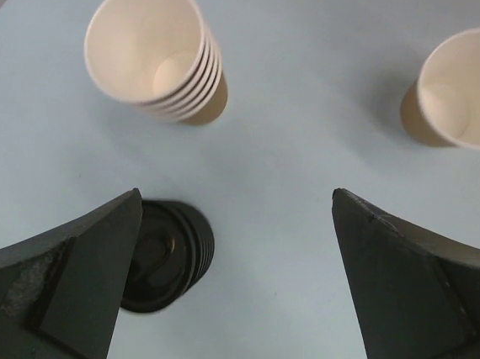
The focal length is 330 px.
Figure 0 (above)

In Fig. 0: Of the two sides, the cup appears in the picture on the right.
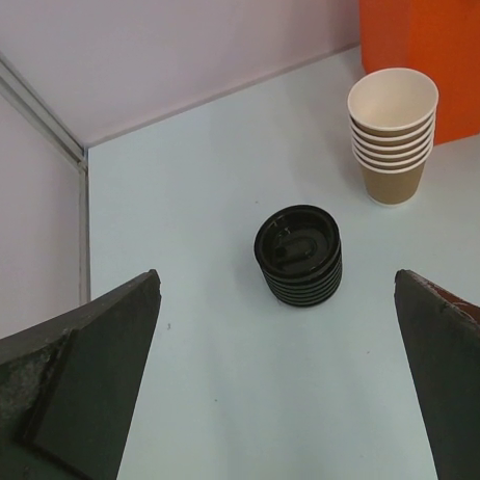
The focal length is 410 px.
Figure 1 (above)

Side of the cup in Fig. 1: right.
